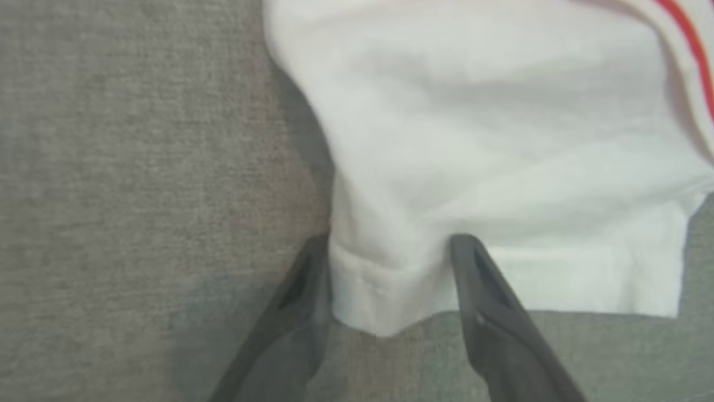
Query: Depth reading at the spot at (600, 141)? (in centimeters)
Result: roughly 9.9 cm
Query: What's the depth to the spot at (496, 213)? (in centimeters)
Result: roughly 9.9 cm
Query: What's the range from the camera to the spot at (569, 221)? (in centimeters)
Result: roughly 10.5 cm
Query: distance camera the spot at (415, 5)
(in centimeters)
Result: roughly 8.4 cm
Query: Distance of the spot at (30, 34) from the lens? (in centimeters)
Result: roughly 8.3 cm
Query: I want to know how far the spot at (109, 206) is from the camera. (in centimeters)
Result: roughly 8.9 cm
